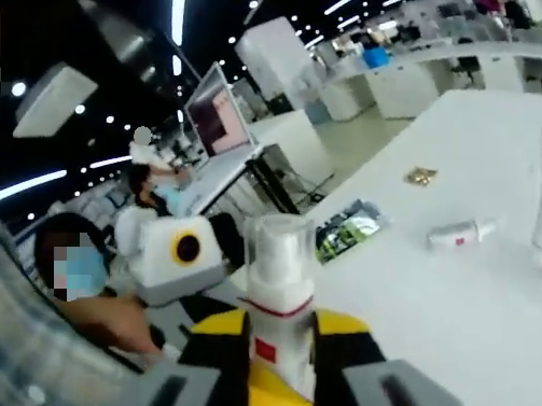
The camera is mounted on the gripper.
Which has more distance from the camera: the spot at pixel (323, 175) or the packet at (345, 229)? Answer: The spot at pixel (323, 175).
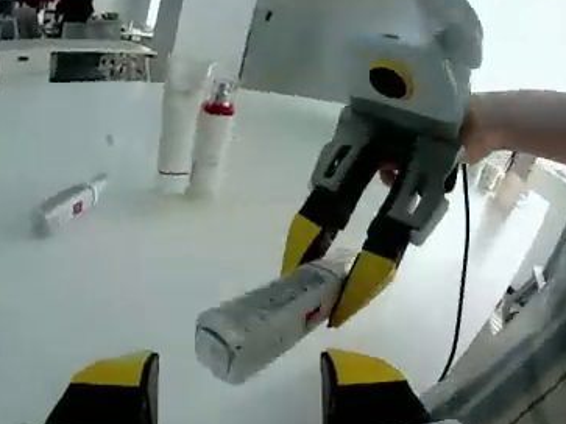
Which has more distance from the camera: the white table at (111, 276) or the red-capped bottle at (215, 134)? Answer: The red-capped bottle.
